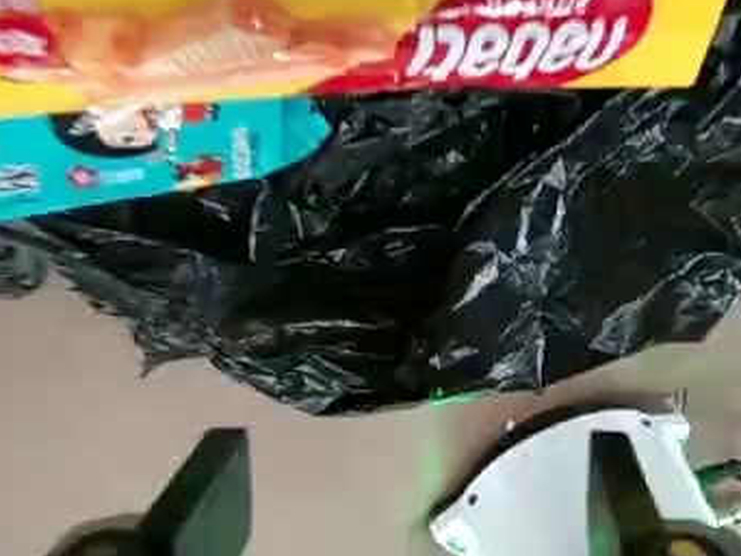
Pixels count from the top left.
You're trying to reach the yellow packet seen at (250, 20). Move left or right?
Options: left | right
left
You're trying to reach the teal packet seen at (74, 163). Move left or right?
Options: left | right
left
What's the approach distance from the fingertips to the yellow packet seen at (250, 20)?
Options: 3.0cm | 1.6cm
1.6cm
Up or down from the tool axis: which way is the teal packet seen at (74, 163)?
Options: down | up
up
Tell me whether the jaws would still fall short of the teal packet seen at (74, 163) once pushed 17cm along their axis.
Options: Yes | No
No
